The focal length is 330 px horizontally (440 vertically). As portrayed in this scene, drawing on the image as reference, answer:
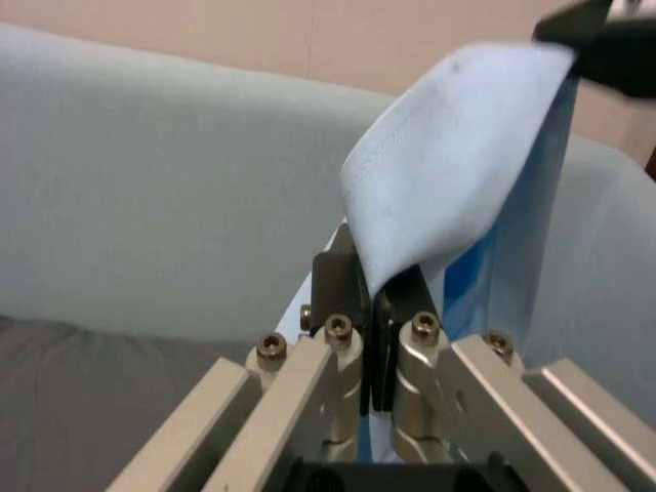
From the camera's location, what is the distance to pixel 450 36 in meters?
0.62

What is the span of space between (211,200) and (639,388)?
2.443ft

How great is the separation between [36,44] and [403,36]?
60.2 cm

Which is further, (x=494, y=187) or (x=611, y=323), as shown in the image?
(x=611, y=323)

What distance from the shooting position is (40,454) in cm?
40.3

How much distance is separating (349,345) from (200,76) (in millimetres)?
533

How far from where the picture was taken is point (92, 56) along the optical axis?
1.686 feet

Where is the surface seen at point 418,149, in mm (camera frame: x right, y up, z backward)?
(31, 25, -110)

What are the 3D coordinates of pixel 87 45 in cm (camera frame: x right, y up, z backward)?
(-38.3, 24.5, -53.1)

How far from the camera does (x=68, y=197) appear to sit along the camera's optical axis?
54.1 centimetres

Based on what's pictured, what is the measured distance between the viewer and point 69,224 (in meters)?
0.56

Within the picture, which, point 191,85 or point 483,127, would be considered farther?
point 191,85

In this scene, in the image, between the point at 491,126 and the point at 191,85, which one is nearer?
the point at 491,126

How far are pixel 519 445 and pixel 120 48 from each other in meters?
0.67

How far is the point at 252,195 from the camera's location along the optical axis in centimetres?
56.1

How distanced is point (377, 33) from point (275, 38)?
0.621 feet

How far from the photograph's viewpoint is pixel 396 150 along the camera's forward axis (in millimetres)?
113

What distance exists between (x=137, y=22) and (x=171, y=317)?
1.316 ft

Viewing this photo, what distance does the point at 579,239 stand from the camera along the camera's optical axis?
2.053 ft

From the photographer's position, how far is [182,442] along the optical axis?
6.2 cm

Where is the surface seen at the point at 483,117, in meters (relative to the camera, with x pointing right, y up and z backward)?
(0.051, 0.032, -0.107)
